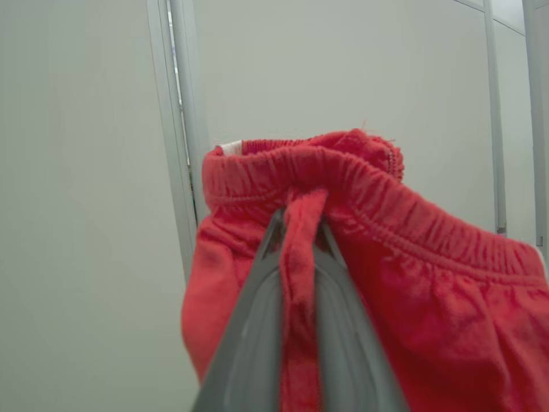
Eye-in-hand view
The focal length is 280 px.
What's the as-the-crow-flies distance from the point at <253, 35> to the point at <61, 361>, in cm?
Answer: 59.2 cm
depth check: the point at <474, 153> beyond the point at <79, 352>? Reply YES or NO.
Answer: YES
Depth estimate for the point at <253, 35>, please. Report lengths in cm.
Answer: 50.6 cm
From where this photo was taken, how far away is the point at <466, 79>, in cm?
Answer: 79.8 cm
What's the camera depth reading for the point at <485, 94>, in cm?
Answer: 84.5 cm
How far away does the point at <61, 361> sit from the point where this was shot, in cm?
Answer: 40.5 cm
